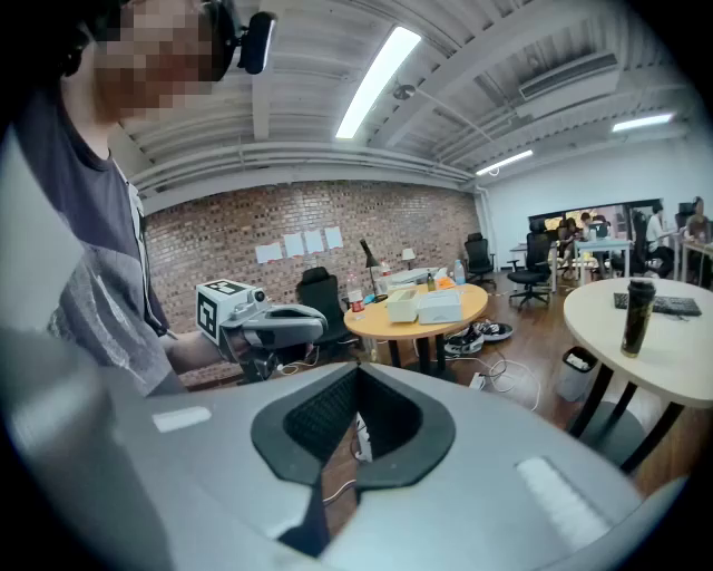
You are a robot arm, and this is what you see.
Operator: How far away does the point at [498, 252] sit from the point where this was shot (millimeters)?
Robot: roughly 3325 millimeters
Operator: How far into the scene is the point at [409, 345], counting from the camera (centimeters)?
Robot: roughly 188.6 centimeters
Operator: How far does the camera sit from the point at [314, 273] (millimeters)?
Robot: roughly 1893 millimeters
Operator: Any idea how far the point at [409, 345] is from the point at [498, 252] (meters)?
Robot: roughly 3.395 meters
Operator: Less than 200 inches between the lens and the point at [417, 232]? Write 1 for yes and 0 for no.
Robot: 1
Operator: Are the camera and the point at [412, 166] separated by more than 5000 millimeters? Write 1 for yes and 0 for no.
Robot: 0
